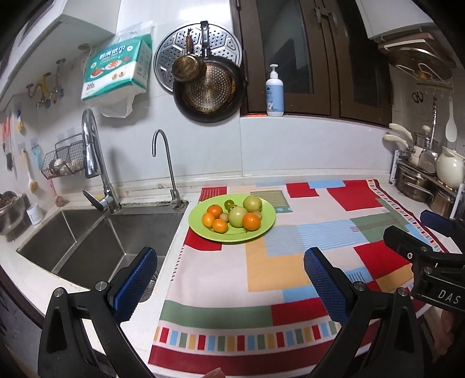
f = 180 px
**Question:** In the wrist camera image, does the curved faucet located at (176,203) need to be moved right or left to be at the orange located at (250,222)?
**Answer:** right

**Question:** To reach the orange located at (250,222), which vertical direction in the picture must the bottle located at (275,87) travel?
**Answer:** down

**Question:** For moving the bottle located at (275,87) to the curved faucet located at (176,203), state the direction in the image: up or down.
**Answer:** down

